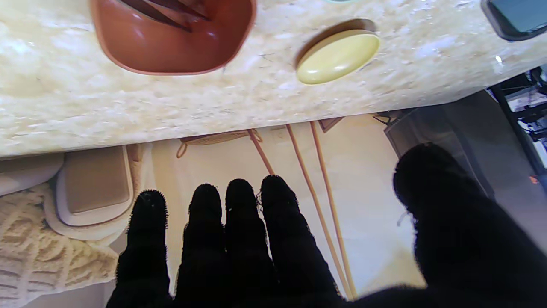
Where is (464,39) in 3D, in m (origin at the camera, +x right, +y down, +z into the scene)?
(0.316, -0.177, 0.360)

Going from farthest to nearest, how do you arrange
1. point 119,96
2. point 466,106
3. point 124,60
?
point 466,106
point 119,96
point 124,60

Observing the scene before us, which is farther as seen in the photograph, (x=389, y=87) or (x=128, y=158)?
(x=389, y=87)

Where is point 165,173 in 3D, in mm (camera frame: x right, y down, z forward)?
(-181, 37, 431)

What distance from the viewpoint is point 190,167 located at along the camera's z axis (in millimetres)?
456

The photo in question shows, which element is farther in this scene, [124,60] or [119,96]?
[119,96]

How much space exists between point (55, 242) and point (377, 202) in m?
0.631

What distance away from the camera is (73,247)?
31.8 cm

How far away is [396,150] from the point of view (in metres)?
0.671

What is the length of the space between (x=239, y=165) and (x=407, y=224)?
1.479 feet

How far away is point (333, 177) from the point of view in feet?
1.867

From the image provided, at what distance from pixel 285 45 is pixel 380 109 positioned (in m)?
0.507

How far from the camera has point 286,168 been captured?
53.8 cm

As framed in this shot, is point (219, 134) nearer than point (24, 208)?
No

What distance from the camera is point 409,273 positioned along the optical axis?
21.15 inches

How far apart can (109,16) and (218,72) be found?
0.469 ft

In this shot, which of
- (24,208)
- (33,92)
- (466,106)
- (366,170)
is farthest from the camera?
(466,106)

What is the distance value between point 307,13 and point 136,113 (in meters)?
0.247

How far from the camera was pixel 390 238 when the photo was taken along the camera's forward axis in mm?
557

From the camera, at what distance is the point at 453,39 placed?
350 millimetres

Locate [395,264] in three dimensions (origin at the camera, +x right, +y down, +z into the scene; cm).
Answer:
(30.5, 25.7, 53.4)

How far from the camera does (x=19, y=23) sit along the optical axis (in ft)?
0.494

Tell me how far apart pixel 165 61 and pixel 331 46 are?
0.176 meters
